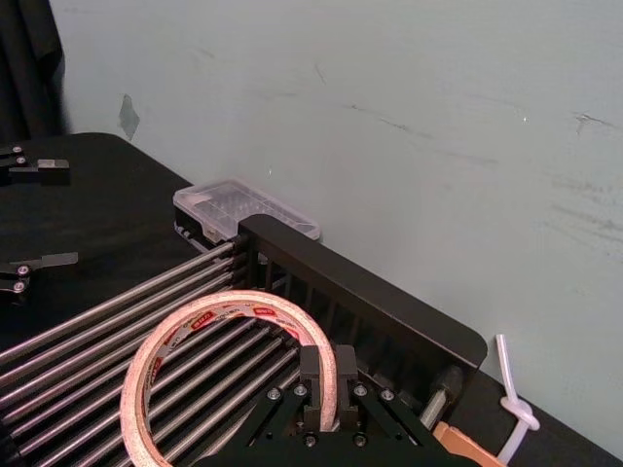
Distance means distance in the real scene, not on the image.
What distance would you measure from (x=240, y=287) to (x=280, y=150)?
0.16m

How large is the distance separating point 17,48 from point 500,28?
859 millimetres

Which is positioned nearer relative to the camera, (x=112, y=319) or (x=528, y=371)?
(x=112, y=319)

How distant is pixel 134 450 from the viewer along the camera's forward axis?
0.15 meters

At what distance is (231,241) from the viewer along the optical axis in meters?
0.32

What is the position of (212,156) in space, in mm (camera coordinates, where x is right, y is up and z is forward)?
(-137, 112, 518)

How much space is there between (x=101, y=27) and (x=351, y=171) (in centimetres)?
52.0

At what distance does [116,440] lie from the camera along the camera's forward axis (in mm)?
235

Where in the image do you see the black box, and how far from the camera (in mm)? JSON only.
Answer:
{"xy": [370, 292], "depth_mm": 273}

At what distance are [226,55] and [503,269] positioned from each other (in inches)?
14.40

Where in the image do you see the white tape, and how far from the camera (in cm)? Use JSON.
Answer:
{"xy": [234, 305], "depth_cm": 19.3}

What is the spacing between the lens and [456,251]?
1.071 feet

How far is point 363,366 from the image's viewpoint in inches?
11.85

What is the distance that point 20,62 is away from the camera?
73.0 cm

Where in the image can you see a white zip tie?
(511, 398)

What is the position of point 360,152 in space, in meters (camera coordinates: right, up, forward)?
(0.044, 0.081, 0.356)

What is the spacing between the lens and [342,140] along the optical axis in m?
0.36

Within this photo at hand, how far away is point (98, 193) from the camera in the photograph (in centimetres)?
51.4

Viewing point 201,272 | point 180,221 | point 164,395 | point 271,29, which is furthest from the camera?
point 180,221
